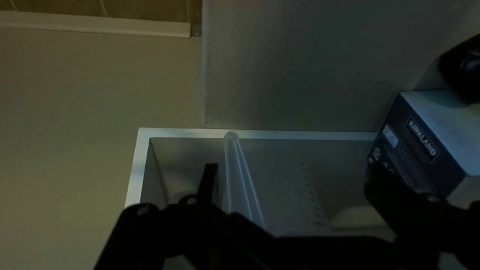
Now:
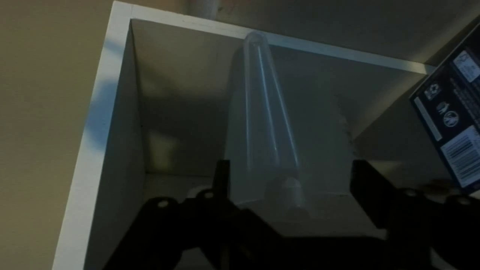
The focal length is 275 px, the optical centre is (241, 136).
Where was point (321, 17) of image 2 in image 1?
[275, 116]
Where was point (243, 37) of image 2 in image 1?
[223, 136]
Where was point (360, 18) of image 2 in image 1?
[303, 113]
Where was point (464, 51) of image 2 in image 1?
[386, 125]
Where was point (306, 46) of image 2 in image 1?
[271, 135]
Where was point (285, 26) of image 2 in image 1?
[253, 124]
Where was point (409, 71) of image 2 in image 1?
[358, 140]
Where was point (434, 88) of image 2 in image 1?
[377, 151]
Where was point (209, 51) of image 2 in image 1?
[203, 147]
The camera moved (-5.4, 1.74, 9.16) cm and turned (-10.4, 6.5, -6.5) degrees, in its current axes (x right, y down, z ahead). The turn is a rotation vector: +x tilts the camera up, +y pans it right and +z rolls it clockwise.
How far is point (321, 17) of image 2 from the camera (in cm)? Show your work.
Match in image 1: (275, 116)
Lens distortion: small
With the camera's turn undone = (275, 116) rotated by (10.4, -6.5, 6.5) degrees = (249, 67)
Parallax in x = 249 − 321 = -72 px
Pixels from centre = 249 − 241 = 8 px
Depth = (focal length × move right − pixels from centre × move ahead) ÷ parallax = (275 × (-5.4) − 8 × 9.16) ÷ (-72) = (-1485 − 73.28) ÷ (-72) = -1558.28 ÷ (-72) = 21.6 cm
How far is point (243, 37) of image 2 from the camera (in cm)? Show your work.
Match in image 1: (223, 136)
Lens distortion: small
With the camera's turn undone = (223, 136) rotated by (10.4, -6.5, 6.5) degrees = (194, 81)
Parallax in x = 194 − 243 = -49 px
Pixels from centre = 194 − 241 = -47 px
Depth = (focal length × move right − pixels from centre × move ahead) ÷ parallax = (275 × (-5.4) − (-47) × 9.16) ÷ (-49) = (-1485 − (-430.52)) ÷ (-49) = -1054.48 ÷ (-49) = 21.5 cm
